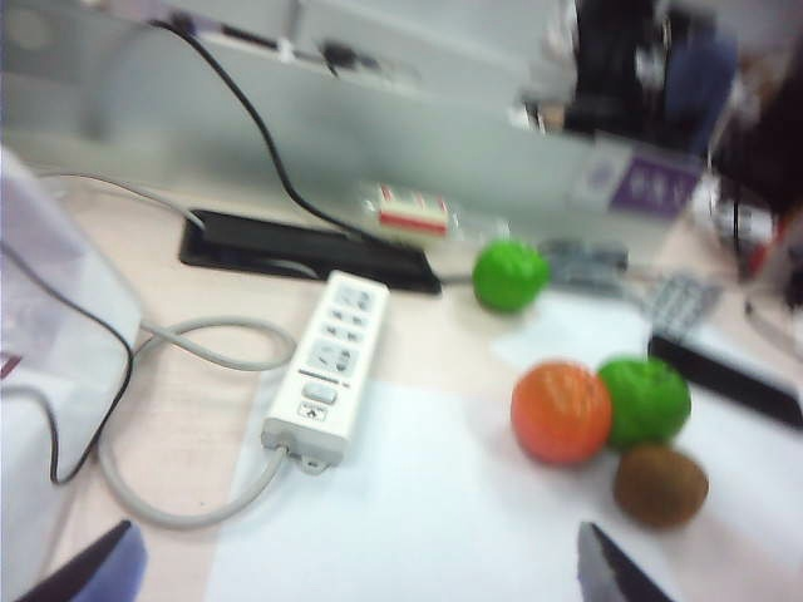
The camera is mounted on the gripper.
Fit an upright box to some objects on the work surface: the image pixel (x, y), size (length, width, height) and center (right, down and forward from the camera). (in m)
- white power strip: [314, 411], [0.186, 0.054, 0.038], [-0.052, 0.046, 0.445] m

